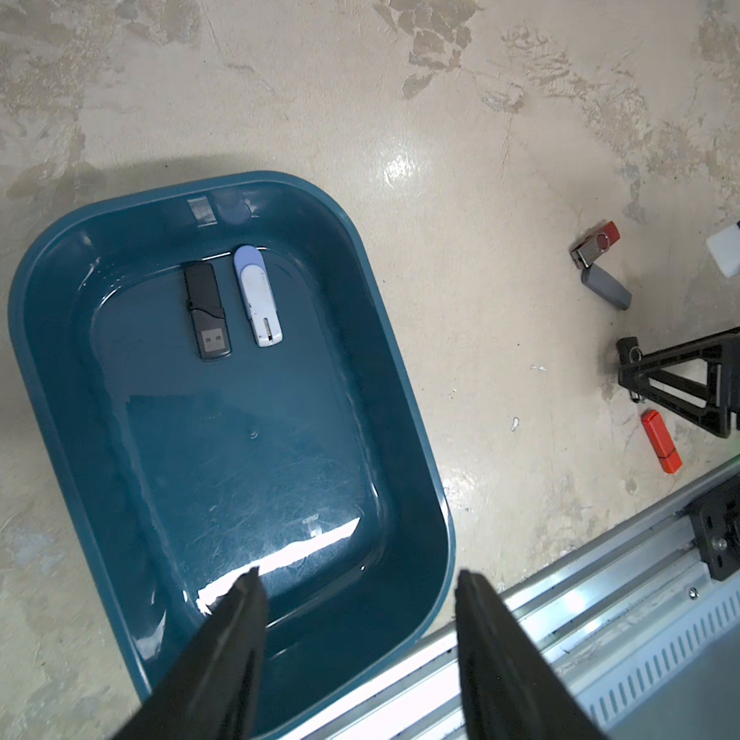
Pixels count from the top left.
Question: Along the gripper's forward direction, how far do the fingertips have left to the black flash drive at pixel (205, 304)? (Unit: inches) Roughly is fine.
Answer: 7 in

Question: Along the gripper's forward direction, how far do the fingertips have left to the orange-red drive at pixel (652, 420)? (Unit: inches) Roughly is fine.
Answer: 10 in

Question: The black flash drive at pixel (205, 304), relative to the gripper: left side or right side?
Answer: left

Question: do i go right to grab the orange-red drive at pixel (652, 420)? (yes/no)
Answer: yes

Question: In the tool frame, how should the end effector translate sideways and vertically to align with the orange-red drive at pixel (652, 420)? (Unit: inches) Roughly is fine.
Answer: 10 in right, 5 in down

